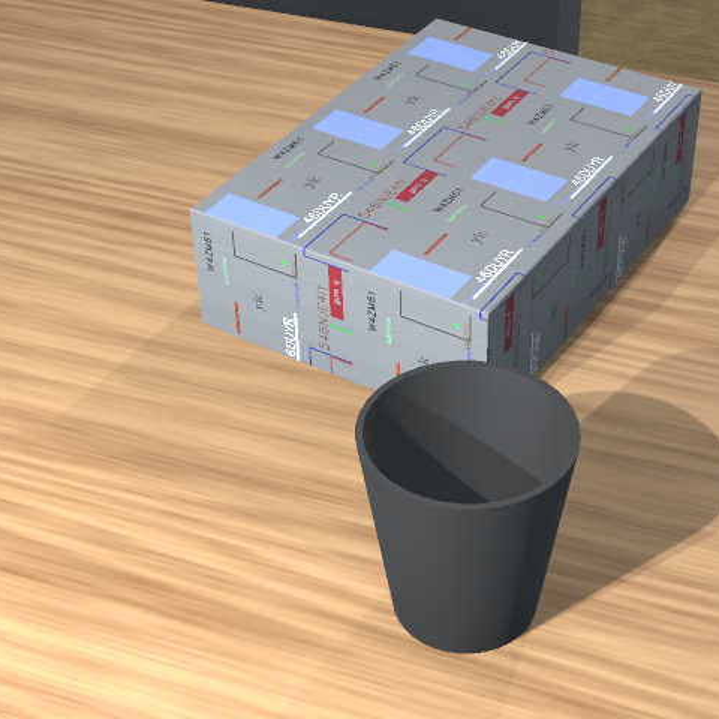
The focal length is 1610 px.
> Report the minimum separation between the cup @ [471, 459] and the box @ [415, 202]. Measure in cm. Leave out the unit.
6.5
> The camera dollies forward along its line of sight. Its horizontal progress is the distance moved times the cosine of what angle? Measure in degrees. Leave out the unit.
39
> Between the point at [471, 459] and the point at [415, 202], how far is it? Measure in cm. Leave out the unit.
16.7
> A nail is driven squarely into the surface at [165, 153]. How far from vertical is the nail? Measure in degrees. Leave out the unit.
0
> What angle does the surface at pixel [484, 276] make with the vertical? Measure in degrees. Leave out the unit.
90
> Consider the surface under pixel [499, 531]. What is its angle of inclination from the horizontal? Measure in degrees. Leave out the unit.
82
